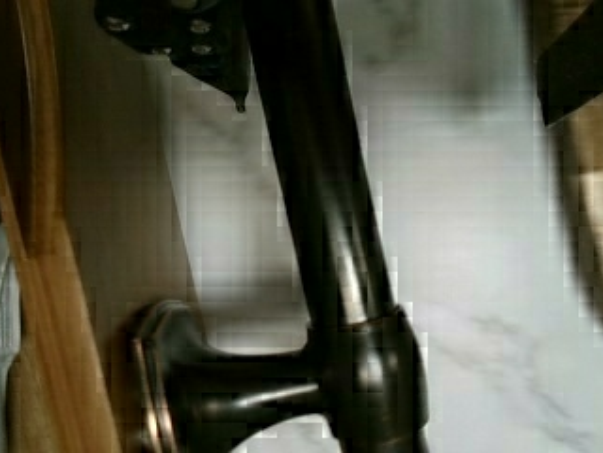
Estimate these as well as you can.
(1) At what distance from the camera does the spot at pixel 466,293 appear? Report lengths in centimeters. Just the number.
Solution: 21.8
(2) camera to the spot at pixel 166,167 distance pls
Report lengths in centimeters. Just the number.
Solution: 21.0
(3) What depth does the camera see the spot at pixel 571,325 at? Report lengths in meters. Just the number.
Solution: 0.218
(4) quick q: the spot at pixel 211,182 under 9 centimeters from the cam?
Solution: No.
